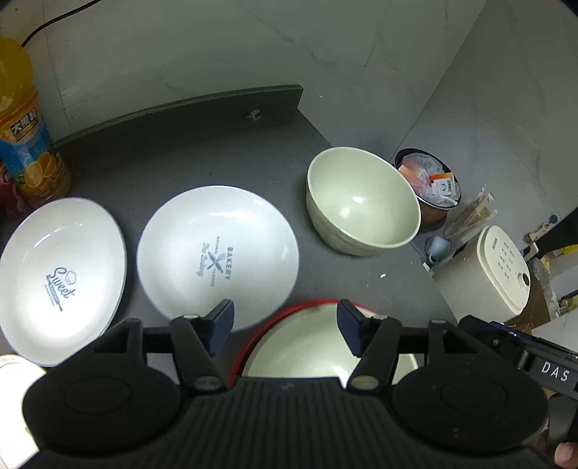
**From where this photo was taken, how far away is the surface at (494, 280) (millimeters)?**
403 millimetres

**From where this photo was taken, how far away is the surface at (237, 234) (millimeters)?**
310 millimetres

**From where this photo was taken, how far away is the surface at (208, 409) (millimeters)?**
50 millimetres

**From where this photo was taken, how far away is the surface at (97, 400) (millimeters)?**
44 millimetres

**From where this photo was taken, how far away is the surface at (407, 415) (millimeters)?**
47 millimetres

